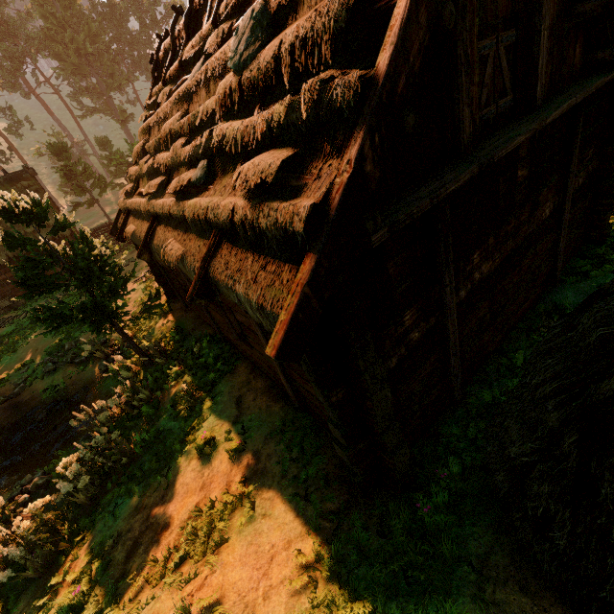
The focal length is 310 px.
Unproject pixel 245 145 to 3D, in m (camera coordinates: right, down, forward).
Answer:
(-0.81, -2.12, 4.02)

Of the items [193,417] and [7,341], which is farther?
[7,341]

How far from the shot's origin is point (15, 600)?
237 inches

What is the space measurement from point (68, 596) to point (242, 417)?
3634mm

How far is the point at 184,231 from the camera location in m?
5.41

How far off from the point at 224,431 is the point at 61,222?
7501mm

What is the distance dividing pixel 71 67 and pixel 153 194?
58.9m

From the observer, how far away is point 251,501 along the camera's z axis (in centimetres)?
494

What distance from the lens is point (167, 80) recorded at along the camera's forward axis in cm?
870

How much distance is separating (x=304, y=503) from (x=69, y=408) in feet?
38.2

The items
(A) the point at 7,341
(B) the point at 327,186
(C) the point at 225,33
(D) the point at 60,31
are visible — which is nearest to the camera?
(B) the point at 327,186

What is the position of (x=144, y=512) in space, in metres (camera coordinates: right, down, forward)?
(-3.11, 3.94, 5.88)

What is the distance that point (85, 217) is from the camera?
44719mm

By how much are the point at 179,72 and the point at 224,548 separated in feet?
34.2

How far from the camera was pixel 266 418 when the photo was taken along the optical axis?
6367mm

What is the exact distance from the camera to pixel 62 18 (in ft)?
139

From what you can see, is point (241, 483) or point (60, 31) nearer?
point (241, 483)

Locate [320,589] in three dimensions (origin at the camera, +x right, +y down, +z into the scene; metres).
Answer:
(0.16, 3.29, 3.58)

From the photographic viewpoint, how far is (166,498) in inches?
231

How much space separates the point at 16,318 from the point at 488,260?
1000 inches

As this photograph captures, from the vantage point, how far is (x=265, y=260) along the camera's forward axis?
3.17 meters

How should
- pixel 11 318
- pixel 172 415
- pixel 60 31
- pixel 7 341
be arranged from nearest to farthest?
pixel 172 415, pixel 7 341, pixel 11 318, pixel 60 31

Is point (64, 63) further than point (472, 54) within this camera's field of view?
Yes
